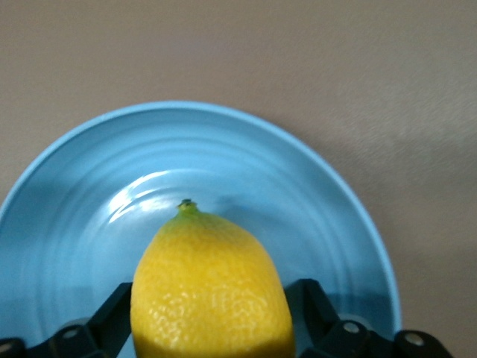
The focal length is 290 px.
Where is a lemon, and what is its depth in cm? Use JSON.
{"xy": [212, 286], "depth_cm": 10.2}
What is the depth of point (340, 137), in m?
0.141
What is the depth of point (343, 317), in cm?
12.3
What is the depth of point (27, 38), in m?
0.163
